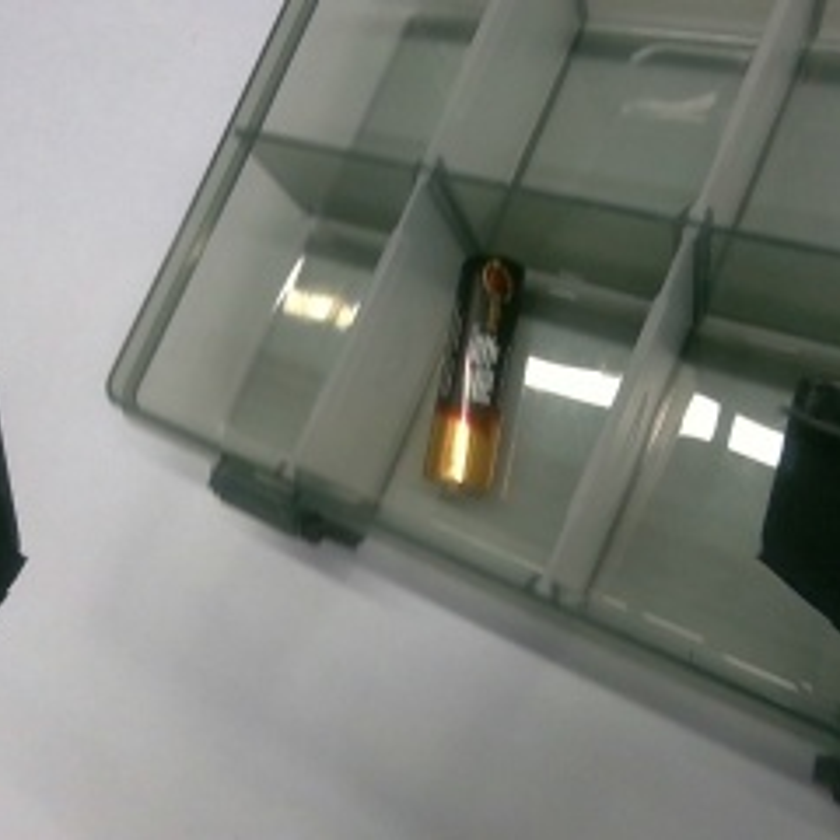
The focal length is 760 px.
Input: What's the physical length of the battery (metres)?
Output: Approximately 0.051 m.
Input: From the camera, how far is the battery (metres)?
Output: Approximately 0.164 m.
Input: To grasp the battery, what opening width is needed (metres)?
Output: Approximately 0.012 m.
